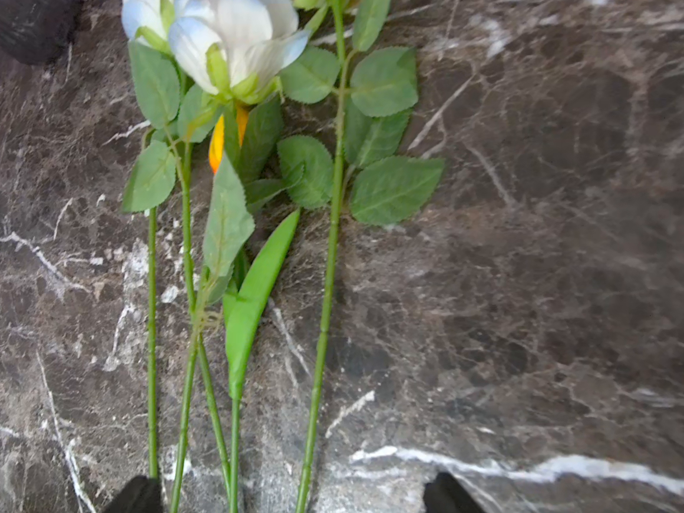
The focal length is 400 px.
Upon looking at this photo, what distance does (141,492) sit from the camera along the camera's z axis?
0.079 metres

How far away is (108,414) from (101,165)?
20.1 cm

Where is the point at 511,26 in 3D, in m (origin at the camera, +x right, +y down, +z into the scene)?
(0.084, -0.109, 0.222)

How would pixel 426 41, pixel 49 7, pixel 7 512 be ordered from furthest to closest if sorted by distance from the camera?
pixel 49 7 → pixel 7 512 → pixel 426 41

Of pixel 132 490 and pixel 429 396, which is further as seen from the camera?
pixel 429 396

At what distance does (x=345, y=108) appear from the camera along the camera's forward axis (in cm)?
22.9

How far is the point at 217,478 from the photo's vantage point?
0.798 feet

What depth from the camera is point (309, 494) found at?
0.221m

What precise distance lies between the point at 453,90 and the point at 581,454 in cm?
17.4

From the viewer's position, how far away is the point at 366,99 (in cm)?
22.7

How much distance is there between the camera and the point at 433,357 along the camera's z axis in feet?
0.689

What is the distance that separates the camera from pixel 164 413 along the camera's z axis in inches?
10.48

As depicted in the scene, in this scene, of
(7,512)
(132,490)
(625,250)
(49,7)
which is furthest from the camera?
(49,7)

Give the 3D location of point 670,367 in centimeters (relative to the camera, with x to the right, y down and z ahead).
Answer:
(13.0, 4.2, 17.9)

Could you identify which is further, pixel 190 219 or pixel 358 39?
pixel 190 219

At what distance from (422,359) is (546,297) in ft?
0.205

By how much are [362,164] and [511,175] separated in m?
0.076

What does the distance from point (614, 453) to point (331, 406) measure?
126mm

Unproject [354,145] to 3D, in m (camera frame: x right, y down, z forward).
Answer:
(0.006, -0.059, 0.235)

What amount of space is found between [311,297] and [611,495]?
0.521 ft

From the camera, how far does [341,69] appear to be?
22.9cm

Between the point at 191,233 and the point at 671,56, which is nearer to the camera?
the point at 671,56

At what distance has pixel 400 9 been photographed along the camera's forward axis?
246 millimetres
